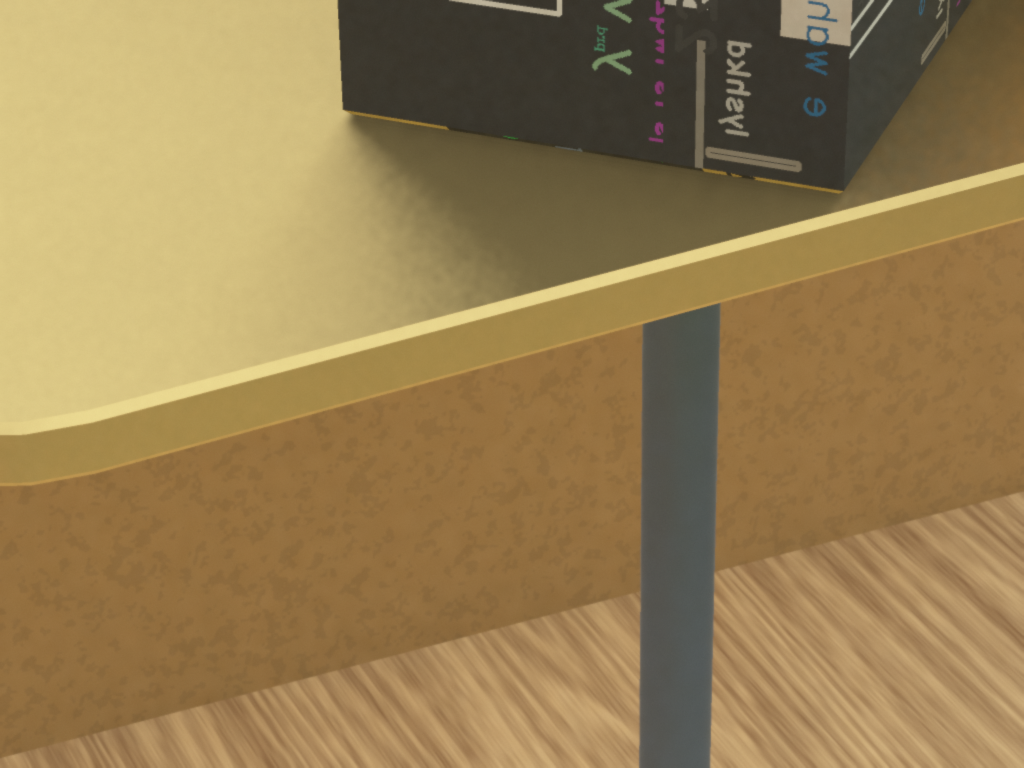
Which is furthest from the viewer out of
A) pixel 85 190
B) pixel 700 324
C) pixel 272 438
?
pixel 272 438

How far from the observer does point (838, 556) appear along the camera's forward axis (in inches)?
27.40

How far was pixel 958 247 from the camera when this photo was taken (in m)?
0.675

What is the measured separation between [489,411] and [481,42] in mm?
278

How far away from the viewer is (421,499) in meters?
0.648

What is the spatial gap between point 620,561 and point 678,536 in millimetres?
210

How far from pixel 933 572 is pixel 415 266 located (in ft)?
1.188

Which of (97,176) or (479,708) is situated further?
(479,708)

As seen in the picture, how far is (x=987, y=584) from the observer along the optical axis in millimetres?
685

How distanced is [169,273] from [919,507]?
38.6 centimetres

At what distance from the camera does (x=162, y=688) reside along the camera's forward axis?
644 mm

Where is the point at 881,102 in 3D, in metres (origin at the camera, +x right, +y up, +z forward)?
(0.045, 0.035, 0.371)

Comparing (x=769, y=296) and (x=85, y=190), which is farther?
(x=769, y=296)

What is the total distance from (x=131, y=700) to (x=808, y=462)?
0.533 feet

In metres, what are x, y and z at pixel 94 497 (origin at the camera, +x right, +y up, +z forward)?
(-0.085, -0.023, 0.615)

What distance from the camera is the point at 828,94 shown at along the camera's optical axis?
0.356 metres

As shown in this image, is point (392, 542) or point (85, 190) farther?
point (392, 542)

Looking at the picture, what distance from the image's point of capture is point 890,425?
692 millimetres

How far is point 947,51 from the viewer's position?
0.398 meters

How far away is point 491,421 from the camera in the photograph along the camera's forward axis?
2.119ft

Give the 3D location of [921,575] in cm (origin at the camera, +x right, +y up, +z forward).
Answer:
(9.3, -4.4, 68.9)

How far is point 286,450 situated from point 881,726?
0.139 metres

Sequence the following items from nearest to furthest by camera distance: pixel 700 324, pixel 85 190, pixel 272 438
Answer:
pixel 85 190, pixel 700 324, pixel 272 438
